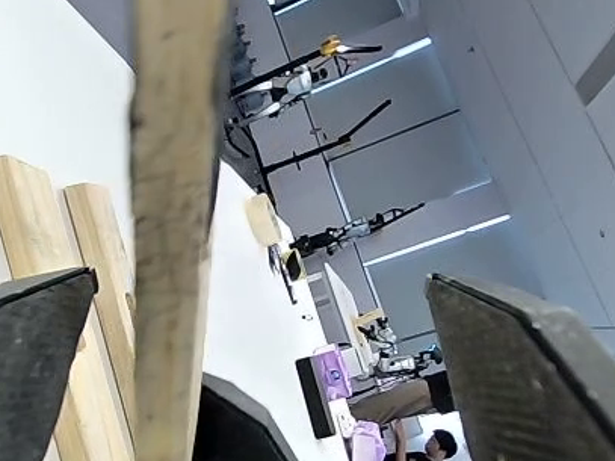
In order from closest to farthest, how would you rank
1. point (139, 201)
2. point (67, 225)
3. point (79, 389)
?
point (139, 201)
point (79, 389)
point (67, 225)

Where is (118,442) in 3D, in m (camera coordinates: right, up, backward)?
(-0.115, -0.129, -0.264)

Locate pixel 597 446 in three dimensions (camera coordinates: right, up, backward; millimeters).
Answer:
(32, -24, -52)

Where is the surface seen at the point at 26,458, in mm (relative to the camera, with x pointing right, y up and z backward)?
(-44, -36, -67)

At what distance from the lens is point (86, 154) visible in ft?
1.300

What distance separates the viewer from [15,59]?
343 mm

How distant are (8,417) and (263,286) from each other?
32.78 inches

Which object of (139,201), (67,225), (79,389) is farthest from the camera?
(67,225)

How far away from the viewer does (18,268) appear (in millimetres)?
256

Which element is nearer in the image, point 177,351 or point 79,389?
point 177,351

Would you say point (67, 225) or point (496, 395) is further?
point (67, 225)

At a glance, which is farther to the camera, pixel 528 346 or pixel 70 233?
pixel 70 233

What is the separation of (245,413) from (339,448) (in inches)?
39.39

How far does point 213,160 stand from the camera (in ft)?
0.211

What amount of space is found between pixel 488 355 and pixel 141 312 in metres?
0.057

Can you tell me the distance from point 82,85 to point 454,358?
45.7 centimetres

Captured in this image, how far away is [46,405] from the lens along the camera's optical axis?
0.073m

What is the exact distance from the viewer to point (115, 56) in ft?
1.802

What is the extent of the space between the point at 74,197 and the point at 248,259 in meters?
0.512

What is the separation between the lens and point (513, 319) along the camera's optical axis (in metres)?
0.069

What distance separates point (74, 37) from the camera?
459mm

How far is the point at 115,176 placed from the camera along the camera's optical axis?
43.5cm

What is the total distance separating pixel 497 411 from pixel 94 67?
520 millimetres
